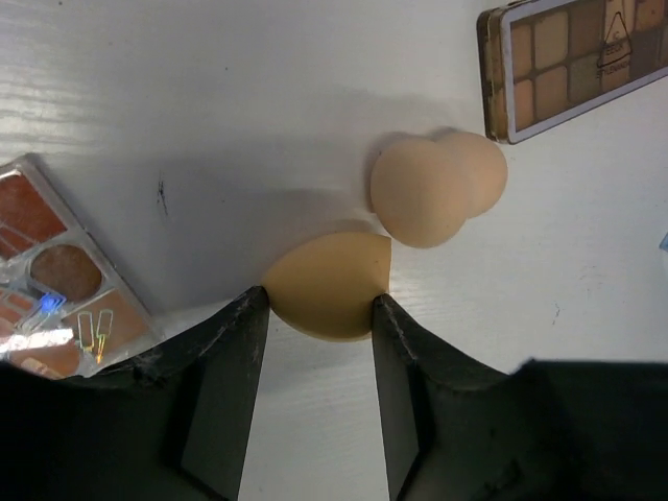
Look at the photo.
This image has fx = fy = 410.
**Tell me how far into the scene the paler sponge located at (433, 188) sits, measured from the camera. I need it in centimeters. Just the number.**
13.5

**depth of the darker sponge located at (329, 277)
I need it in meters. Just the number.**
0.142

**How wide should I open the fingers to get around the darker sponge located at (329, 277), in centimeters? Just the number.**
4.5

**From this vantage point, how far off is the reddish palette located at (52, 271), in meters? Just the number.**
0.121

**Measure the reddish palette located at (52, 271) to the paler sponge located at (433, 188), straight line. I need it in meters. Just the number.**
0.120

